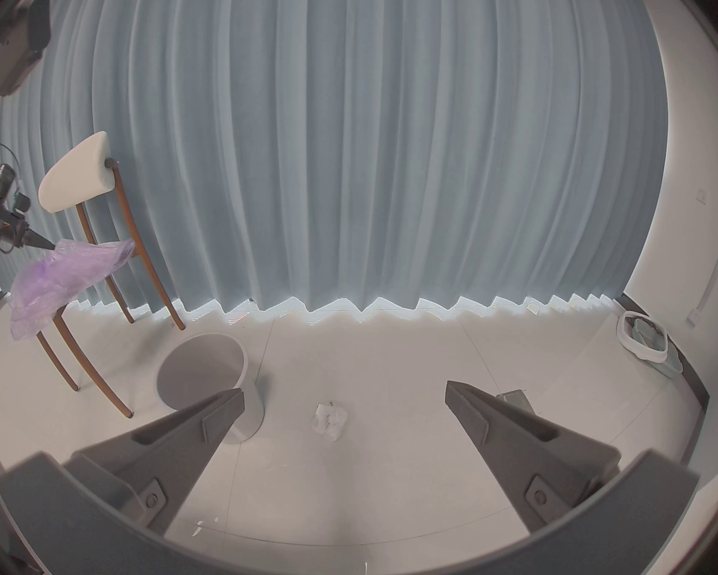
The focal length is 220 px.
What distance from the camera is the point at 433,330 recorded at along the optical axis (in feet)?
2.737

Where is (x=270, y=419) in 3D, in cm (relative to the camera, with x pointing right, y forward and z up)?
(-24.2, 52.2, -36.9)

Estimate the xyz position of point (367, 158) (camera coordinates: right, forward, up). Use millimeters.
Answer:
(28, 586, 379)

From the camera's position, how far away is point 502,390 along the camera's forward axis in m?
0.603

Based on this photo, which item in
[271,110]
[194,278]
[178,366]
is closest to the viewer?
[178,366]

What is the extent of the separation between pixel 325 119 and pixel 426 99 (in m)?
0.302

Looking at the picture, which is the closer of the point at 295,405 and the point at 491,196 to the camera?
the point at 295,405

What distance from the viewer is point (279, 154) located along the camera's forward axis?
595 millimetres

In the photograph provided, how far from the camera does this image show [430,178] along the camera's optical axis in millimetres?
614

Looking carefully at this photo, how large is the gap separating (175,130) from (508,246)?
4.025 ft

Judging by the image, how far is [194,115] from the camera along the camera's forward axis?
0.447 meters

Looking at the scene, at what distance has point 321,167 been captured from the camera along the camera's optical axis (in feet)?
2.004

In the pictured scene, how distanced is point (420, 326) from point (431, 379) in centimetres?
24.3

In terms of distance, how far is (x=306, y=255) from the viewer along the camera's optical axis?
722 mm

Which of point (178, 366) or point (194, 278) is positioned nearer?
point (178, 366)

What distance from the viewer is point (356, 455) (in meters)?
0.462

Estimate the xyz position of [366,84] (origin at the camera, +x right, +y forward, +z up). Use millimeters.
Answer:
(30, 472, 567)

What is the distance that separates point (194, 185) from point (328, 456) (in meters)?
0.878

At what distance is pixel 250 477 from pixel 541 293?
133.1cm

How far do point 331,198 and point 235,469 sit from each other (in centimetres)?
83.2

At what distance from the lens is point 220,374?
53.0cm

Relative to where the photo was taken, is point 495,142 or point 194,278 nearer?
point 495,142

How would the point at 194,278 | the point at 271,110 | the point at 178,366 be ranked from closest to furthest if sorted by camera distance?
the point at 178,366 → the point at 271,110 → the point at 194,278
